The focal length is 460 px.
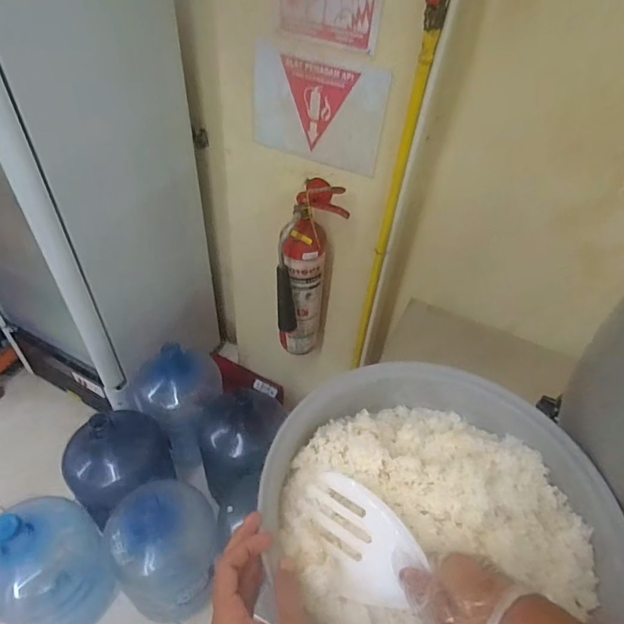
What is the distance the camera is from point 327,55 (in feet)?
2.902

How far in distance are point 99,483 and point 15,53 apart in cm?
101.6

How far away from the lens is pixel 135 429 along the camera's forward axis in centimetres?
124.5

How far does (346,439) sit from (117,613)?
43.20 inches

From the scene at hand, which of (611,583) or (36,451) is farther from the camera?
(36,451)

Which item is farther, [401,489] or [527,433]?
[527,433]

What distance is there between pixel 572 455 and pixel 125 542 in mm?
959

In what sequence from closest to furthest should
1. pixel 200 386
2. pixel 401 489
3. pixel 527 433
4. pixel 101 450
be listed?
pixel 401 489 < pixel 527 433 < pixel 101 450 < pixel 200 386

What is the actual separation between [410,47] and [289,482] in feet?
2.464

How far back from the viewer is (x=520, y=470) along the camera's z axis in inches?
20.08

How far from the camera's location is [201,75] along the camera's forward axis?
4.083 ft

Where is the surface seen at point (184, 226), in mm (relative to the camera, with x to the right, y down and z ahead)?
(-395, -263, 1417)

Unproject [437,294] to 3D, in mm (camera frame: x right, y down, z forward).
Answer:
(363, -50, 1341)

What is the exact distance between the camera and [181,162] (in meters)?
1.301

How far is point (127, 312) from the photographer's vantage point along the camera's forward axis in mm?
1334

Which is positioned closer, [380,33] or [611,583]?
[611,583]

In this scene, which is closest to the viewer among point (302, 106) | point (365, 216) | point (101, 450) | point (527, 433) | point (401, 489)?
point (401, 489)

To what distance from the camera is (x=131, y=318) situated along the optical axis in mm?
1356

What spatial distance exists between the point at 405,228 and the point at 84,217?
2.686 feet

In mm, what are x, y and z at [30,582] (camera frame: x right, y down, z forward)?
(-660, 634, 1047)

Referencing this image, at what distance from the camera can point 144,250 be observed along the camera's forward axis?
1.321 meters

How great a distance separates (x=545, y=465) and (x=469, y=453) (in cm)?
8.6

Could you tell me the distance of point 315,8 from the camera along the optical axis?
2.756 feet
